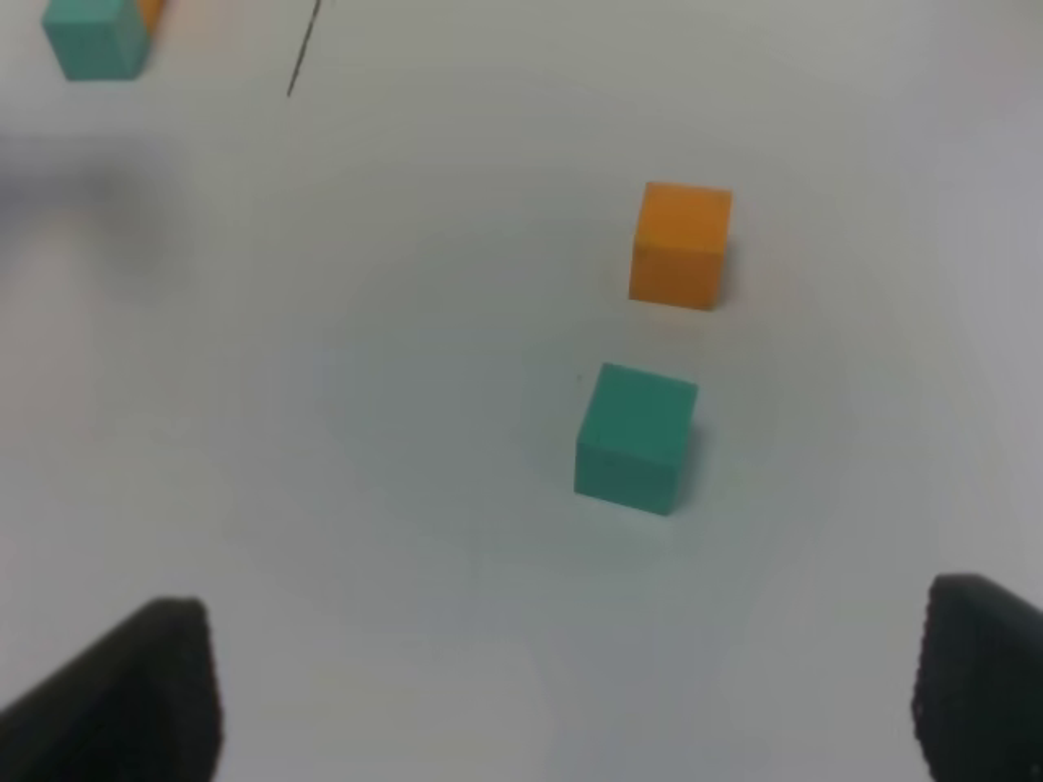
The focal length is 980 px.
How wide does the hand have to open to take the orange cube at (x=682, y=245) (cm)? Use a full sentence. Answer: The span of the orange cube at (x=682, y=245) from edge to edge is 4.0 cm.
